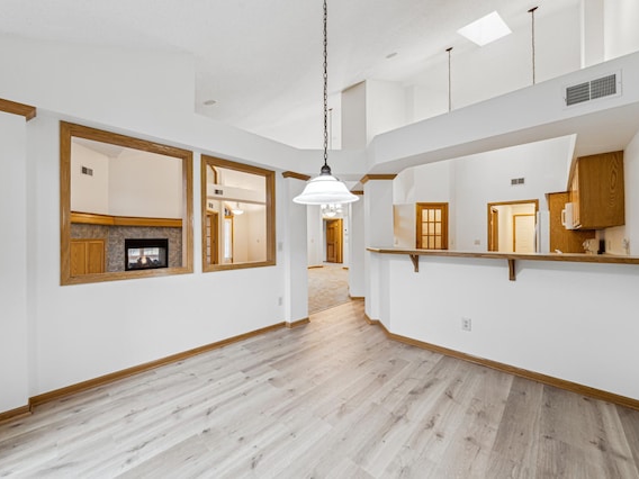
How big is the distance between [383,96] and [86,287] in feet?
16.0

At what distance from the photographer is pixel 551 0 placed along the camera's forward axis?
339cm

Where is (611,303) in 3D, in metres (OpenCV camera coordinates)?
(2.33, 0.51, 2.38)

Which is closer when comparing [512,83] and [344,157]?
[344,157]

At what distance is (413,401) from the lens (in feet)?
7.67

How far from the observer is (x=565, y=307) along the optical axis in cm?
258

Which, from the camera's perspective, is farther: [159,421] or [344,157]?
[344,157]

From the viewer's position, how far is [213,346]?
3413 millimetres

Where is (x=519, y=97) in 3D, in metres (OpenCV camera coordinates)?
(1.77, -1.27, 2.61)

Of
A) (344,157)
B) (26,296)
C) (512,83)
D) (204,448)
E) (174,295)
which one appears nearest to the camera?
(204,448)

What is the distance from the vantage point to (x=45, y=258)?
227 cm

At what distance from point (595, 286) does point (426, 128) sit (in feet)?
6.95

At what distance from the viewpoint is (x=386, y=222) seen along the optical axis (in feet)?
14.4

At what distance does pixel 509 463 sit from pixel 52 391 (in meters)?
3.35

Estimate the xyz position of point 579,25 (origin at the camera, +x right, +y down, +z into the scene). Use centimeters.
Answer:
(340, -280, 387)

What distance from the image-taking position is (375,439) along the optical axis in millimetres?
1893

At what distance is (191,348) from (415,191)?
18.9 ft

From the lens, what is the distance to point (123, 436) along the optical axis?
6.17ft

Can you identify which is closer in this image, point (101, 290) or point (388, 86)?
point (101, 290)

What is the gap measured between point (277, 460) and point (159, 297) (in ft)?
6.70

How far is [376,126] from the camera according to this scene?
15.8 feet

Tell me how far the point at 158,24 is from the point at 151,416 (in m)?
3.16

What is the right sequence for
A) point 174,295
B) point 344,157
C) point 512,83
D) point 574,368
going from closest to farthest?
point 574,368
point 174,295
point 344,157
point 512,83
